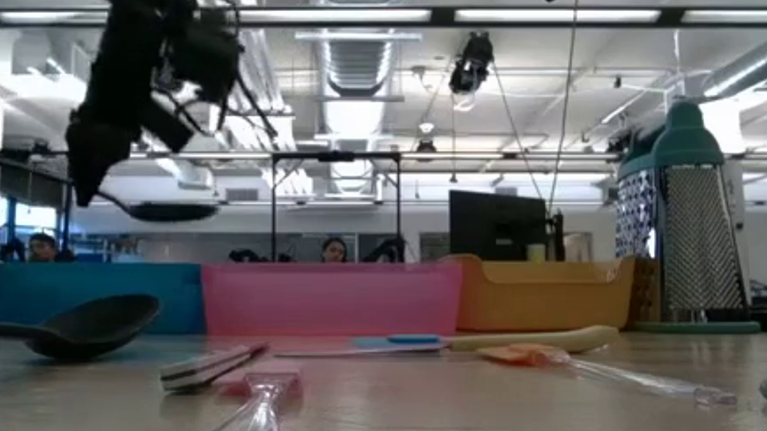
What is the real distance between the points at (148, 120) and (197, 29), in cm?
10.9
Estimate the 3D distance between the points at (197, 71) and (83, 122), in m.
0.136
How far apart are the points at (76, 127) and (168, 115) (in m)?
0.104
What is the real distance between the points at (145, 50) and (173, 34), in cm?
4.8
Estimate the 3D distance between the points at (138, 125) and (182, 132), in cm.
4.3
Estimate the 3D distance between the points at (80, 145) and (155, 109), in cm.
9.8
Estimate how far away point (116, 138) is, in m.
0.512
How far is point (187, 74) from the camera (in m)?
0.591
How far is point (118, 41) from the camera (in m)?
0.548
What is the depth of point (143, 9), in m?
0.547
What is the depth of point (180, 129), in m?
0.591
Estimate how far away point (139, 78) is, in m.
0.565
